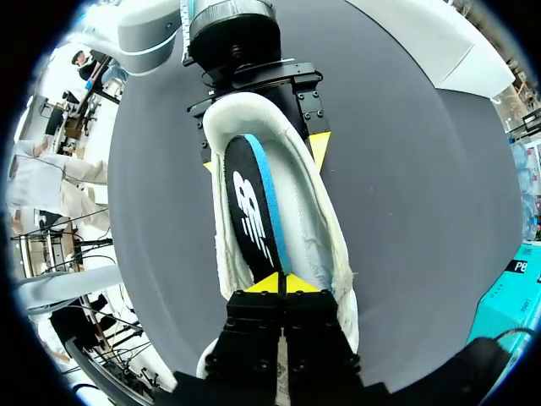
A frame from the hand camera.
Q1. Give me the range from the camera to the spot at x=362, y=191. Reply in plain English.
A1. The spot at x=362, y=191 lies at roughly 0.182 meters from the camera.

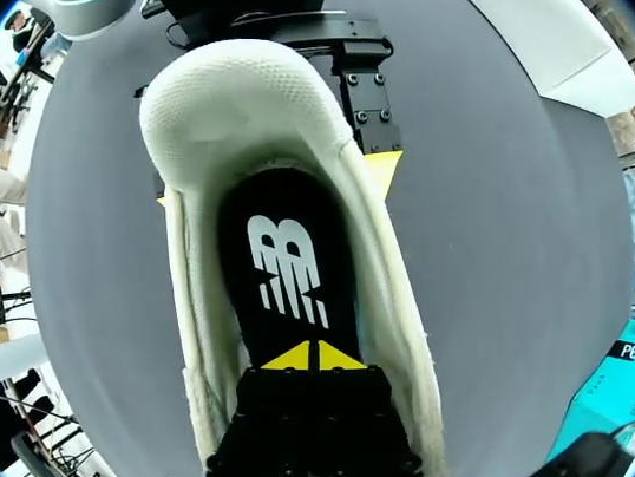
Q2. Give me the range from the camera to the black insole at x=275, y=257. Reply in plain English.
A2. The black insole at x=275, y=257 lies at roughly 0.109 meters from the camera.

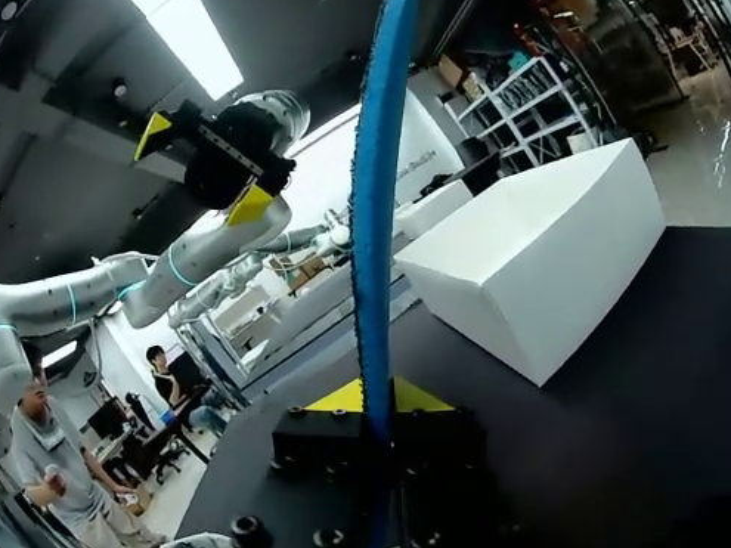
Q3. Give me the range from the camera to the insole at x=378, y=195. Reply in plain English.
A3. The insole at x=378, y=195 lies at roughly 0.066 meters from the camera.

